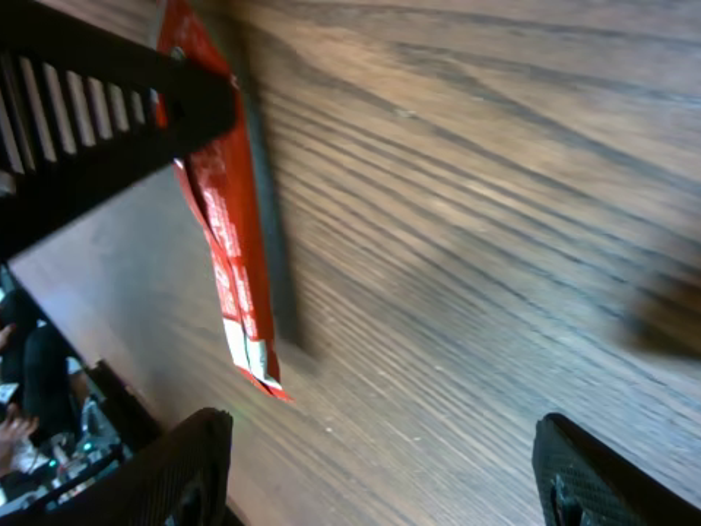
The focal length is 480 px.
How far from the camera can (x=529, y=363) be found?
11.9 cm

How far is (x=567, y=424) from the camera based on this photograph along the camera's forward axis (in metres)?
0.082

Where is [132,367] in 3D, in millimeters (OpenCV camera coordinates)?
(-187, 90, 422)

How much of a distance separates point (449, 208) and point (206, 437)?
0.075m

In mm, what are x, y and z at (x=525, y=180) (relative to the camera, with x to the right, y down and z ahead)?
(38, -18, 101)

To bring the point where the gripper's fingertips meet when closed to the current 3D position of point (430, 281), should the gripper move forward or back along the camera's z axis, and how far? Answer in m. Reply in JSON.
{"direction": "forward", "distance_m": 0.038}

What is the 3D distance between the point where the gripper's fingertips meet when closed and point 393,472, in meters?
0.104

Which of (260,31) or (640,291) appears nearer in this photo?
(640,291)

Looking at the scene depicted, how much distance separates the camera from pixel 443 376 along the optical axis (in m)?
0.144

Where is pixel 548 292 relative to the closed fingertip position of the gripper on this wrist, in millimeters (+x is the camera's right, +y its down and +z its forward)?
(39, -27, 13)

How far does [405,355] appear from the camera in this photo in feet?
0.502

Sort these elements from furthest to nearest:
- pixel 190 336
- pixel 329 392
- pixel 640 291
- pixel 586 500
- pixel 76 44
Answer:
1. pixel 190 336
2. pixel 329 392
3. pixel 76 44
4. pixel 640 291
5. pixel 586 500

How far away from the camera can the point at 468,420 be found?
14.4 cm

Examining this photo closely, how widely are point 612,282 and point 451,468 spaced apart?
9.3cm

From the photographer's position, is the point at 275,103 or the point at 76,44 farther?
the point at 275,103

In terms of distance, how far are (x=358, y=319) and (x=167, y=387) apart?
0.856 ft

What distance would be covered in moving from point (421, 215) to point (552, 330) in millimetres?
44

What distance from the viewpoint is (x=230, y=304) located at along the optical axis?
0.606ft

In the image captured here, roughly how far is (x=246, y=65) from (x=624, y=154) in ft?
0.383

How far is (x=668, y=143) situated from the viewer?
0.259 ft

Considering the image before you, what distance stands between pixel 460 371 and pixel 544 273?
0.147ft

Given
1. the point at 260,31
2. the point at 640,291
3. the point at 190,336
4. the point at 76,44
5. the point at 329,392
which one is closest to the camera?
the point at 640,291

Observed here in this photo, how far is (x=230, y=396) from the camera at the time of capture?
0.928ft

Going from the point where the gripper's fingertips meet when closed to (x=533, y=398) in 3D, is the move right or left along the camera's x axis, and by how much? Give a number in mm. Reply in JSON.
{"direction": "right", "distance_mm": 42}

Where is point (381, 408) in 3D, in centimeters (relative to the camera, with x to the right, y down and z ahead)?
(1.2, 5.4, 17.4)

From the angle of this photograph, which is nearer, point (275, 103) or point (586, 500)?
point (586, 500)

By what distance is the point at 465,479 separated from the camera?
0.513 feet
